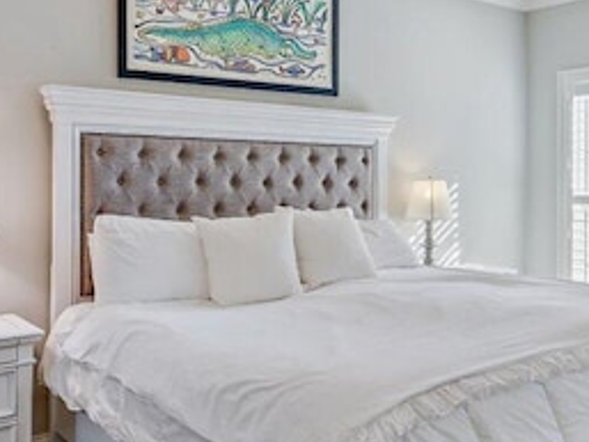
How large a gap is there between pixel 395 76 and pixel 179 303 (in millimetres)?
2294

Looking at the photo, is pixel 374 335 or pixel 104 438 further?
pixel 104 438

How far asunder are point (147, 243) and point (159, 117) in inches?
28.2

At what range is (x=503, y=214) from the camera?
536 centimetres

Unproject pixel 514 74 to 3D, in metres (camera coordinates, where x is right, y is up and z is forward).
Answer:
(1.69, 1.12, 5.40)

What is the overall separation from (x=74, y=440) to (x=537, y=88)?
4.00 meters

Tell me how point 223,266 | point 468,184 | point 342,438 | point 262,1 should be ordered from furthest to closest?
point 468,184 → point 262,1 → point 223,266 → point 342,438

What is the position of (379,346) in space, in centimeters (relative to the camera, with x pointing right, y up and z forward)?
(26, -38, 220)

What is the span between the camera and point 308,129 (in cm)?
418

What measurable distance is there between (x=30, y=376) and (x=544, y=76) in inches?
161

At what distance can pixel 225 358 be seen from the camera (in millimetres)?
2203

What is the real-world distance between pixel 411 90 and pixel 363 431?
3.48 meters

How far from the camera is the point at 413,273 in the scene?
384 cm

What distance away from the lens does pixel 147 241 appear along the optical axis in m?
3.32

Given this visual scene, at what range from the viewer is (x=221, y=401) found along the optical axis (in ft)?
6.62

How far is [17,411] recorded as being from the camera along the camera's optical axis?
3.02m

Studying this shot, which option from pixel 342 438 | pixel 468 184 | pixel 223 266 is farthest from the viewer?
pixel 468 184

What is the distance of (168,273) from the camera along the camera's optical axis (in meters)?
3.30

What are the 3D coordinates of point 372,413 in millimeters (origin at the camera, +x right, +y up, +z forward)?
(187, -446, 1706)

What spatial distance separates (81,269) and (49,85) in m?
0.85

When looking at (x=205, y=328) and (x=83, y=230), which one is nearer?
(x=205, y=328)

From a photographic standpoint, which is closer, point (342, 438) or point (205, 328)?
point (342, 438)

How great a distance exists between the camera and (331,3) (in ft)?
14.3
